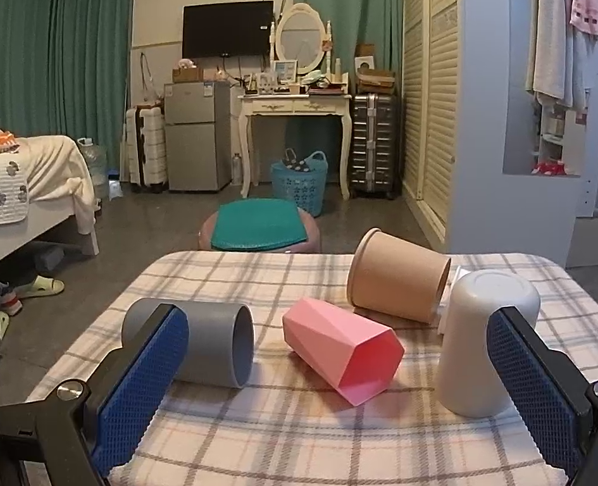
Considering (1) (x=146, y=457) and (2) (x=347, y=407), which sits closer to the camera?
(1) (x=146, y=457)

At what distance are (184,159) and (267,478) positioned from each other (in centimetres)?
279.5

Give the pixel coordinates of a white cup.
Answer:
[480, 346]

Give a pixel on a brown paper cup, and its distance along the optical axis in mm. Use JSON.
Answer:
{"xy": [397, 286], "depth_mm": 374}

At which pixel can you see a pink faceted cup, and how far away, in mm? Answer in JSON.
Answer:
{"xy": [345, 350], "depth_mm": 278}

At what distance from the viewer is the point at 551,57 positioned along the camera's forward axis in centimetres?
112.2

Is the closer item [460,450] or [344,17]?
[460,450]

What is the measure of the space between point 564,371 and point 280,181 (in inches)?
86.58

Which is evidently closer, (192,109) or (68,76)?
(192,109)

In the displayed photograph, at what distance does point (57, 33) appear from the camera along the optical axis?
9.384 ft

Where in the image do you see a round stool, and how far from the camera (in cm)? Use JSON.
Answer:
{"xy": [259, 223], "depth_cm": 83.2}

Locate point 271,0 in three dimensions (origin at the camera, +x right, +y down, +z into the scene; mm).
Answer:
(-251, -1860, 2603)

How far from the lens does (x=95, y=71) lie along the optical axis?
3.019 meters

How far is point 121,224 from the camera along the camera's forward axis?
7.348 ft

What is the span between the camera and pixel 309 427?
275 mm

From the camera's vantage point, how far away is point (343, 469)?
0.234 meters

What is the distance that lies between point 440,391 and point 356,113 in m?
2.407

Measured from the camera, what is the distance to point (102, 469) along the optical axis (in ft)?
0.214

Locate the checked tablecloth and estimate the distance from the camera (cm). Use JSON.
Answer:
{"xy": [326, 438], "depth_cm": 26.3}

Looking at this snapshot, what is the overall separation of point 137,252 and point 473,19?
1.847 metres

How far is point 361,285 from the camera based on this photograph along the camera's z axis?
39.2 cm

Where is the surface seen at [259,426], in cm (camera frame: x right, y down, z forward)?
(-3.2, 14.2, 27.7)

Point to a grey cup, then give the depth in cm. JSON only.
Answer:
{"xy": [209, 344], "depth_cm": 28.8}
